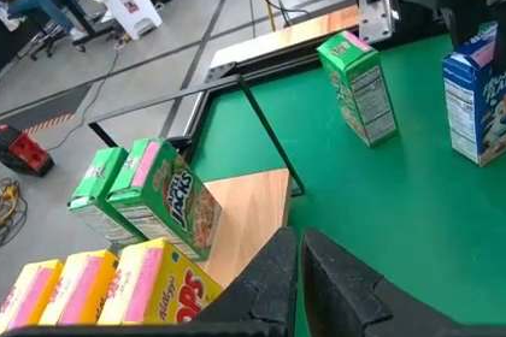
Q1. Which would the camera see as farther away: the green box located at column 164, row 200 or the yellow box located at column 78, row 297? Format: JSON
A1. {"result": "green box"}

